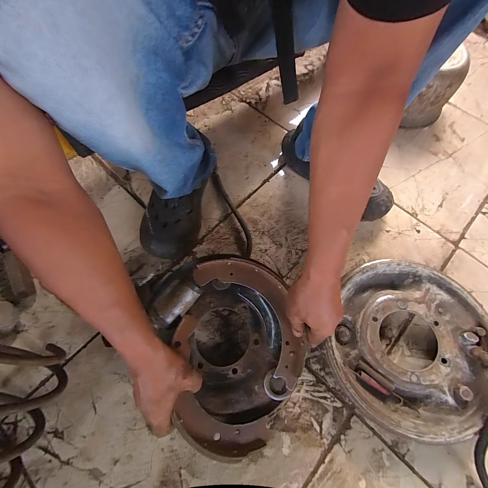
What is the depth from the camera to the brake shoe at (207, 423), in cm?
34.3
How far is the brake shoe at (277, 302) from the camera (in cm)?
36.4
